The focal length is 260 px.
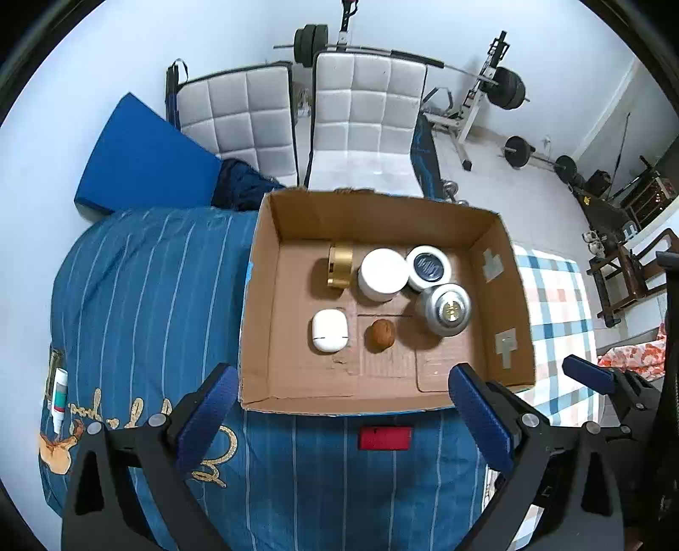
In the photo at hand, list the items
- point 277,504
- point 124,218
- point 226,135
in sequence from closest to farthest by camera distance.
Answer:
point 277,504 → point 124,218 → point 226,135

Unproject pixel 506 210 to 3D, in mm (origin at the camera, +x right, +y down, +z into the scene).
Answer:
(1155, -548, 1517)

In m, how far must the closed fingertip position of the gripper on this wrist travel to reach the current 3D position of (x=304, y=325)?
0.235

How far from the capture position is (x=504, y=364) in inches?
12.24

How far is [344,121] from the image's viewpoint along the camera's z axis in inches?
33.19

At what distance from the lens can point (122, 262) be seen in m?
0.337

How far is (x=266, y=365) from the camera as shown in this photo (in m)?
0.320

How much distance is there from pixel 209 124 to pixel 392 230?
728 millimetres

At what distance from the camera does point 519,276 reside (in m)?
0.298

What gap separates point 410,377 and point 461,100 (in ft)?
7.208

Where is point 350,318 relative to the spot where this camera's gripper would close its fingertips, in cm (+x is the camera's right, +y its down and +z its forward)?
(1.2, 0.8, 23.8)

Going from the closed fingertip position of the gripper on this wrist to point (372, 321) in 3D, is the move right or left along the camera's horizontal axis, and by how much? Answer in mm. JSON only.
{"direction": "right", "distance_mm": 44}

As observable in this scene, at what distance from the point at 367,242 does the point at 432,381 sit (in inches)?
9.30

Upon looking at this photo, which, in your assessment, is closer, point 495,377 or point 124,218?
point 495,377

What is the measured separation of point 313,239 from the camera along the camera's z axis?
16.06 inches

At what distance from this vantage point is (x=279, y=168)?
0.849m

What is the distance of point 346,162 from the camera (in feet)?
3.081

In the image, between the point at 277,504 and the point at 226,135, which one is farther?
the point at 226,135

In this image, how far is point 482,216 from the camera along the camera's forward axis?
13.49 inches

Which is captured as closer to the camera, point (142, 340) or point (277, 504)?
point (277, 504)

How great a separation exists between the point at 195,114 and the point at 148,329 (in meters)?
0.700

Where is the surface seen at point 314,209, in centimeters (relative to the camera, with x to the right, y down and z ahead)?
(-3.7, -10.8, 34.2)

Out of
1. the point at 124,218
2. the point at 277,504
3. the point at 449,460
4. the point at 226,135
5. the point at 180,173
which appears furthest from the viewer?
the point at 226,135

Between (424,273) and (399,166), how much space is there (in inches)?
29.82

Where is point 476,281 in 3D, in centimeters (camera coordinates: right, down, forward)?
(22.8, -1.2, 40.0)

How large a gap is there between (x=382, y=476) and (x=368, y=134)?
1.061 metres

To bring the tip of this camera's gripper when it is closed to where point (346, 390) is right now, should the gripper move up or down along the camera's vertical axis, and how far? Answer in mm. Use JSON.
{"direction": "down", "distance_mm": 102}
